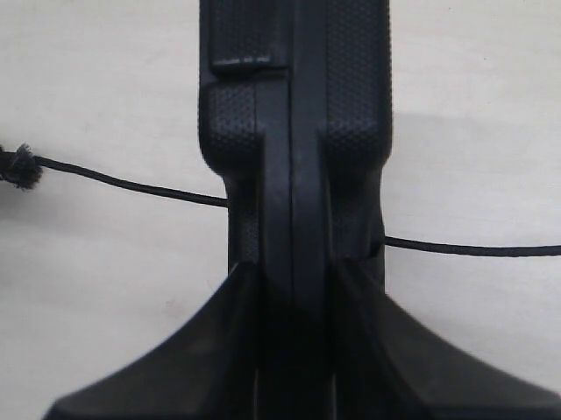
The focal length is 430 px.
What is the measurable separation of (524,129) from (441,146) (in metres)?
0.057

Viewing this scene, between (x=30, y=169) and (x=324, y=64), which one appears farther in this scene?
(x=30, y=169)

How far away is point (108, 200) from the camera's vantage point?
14.44 inches

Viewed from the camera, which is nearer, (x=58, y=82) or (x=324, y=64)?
(x=324, y=64)

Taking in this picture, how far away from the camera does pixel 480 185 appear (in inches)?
12.22

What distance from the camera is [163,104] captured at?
369 millimetres

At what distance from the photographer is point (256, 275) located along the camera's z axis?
0.108 m

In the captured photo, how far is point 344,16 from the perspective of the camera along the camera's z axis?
10.8cm

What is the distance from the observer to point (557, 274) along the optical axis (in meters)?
0.293

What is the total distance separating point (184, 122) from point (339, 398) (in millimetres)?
294

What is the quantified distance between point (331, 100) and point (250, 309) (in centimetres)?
5.3

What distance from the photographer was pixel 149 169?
36.3cm

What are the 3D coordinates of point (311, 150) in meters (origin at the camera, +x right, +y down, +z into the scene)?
(0.008, -0.010, 0.104)

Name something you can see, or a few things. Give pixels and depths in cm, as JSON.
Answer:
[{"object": "case", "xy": [294, 131], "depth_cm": 10.5}]

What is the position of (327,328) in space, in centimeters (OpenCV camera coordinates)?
(1.2, 3.3, 10.4)

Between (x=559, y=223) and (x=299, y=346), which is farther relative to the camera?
(x=559, y=223)

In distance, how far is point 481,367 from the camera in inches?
2.60

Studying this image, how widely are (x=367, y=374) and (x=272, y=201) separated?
0.044 m
